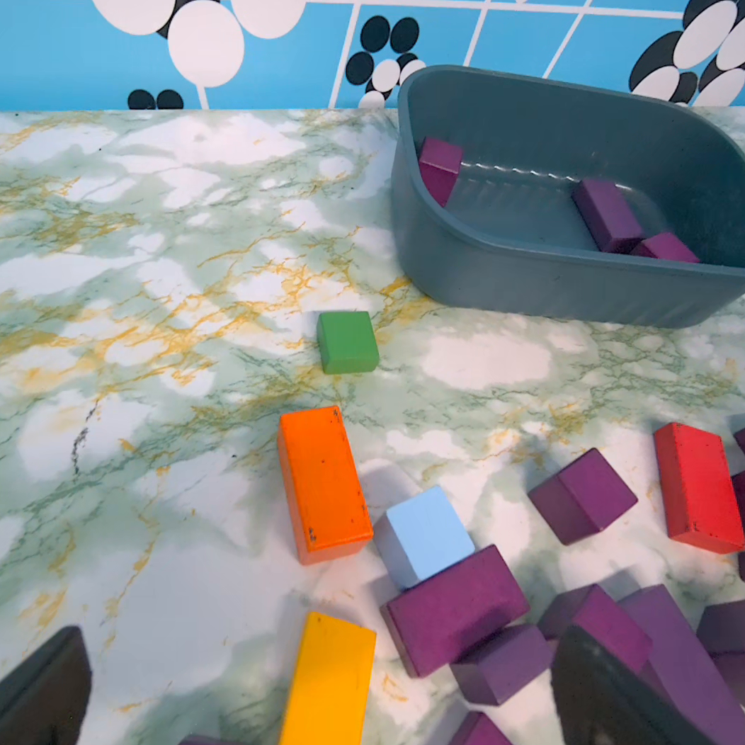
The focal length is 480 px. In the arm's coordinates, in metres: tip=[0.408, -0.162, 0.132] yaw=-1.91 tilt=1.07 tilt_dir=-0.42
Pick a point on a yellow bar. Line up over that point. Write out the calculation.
Yellow bar: at (328, 695)
Where the gripper would land: (267, 689)
Error right in the picture ≈ 0.022 m
Error up in the picture ≈ -0.002 m
Picture right, in the arm's axes = (cos(yaw), sin(yaw)) = (cos(-1.91), sin(-1.91)) = (-0.333, -0.943)
Picture up, in the arm's axes = (-sin(yaw), cos(yaw)) = (0.943, -0.333)
Move = error right × picture right + error up × picture up = 0.022 × (-0.333, -0.943) + (-0.002) × (0.943, -0.333) = (-0.009, -0.020) m
Goal = tip + move = (0.408, -0.162) + (-0.009, -0.020) = (0.399, -0.182) m
Distance to move = √((-0.009)² + (-0.020)²) = 0.022 m
Already lined up (within 0.02 m)? 0.022 ≥ 0.02, so no
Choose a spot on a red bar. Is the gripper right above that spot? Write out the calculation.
Red bar: at (692, 459)
Where the gripper would land: (267, 689)
Error right in the picture ≈ 0.224 m
Error up in the picture ≈ 0.101 m
Picture right, in the arm's axes = (cos(yaw), sin(yaw)) = (cos(-1.91), sin(-1.91)) = (-0.333, -0.943)
Picture up, in the arm's axes = (-sin(yaw), cos(yaw)) = (0.943, -0.333)
Move = error right × picture right + error up × picture up = 0.224 × (-0.333, -0.943) + 0.101 × (0.943, -0.333) = (0.021, -0.245) m
Goal = tip + move = (0.408, -0.162) + (0.021, -0.245) = (0.429, -0.407) m
Distance to move = √(0.021² + (-0.245)²) = 0.246 m
Lined up (within 0.02 m)? 0.246 ≥ 0.02, so no
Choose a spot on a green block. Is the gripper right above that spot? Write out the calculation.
Green block: at (347, 344)
Where the gripper would land: (267, 689)
Error right in the picture ≈ 0.035 m
Error up in the picture ≈ 0.154 m
Picture right, in the arm's axes = (cos(yaw), sin(yaw)) = (cos(-1.91), sin(-1.91)) = (-0.333, -0.943)
Picture up, in the arm's axes = (-sin(yaw), cos(yaw)) = (0.943, -0.333)
Move = error right × picture right + error up × picture up = 0.035 × (-0.333, -0.943) + 0.154 × (0.943, -0.333) = (0.134, -0.084) m
Goal = tip + move = (0.408, -0.162) + (0.134, -0.084) = (0.542, -0.246) m
Distance to move = √(0.134² + (-0.084)²) = 0.158 m
Lined up (within 0.02 m)? 0.158 ≥ 0.02, so no
